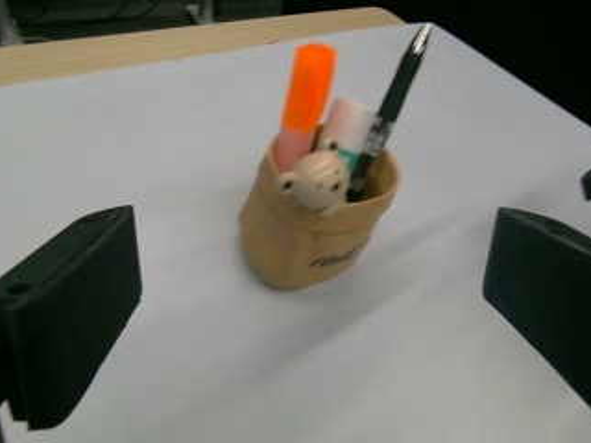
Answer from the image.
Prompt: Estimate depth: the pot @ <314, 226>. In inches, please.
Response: 8.1 in

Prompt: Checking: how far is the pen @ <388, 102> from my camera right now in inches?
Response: 8.8 in

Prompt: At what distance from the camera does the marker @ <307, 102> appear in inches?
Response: 7.8 in

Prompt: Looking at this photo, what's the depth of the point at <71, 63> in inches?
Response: 15.4 in

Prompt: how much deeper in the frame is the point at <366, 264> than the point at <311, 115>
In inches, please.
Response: 3.0 in

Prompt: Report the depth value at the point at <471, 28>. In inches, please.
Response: 35.9 in

